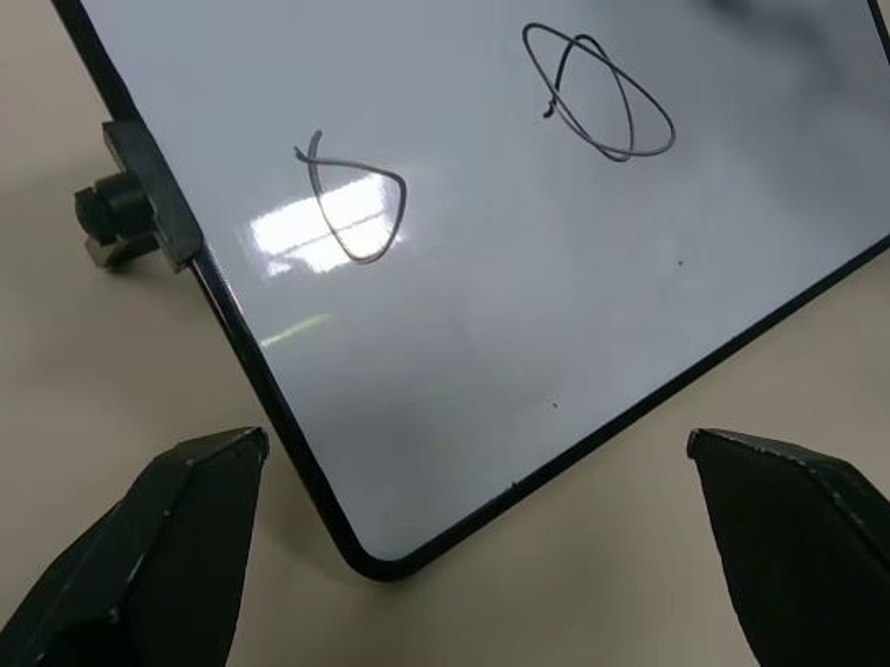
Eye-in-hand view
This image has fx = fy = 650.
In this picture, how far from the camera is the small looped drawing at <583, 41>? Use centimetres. 19.0 cm.
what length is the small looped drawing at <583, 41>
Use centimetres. 5.2 cm.
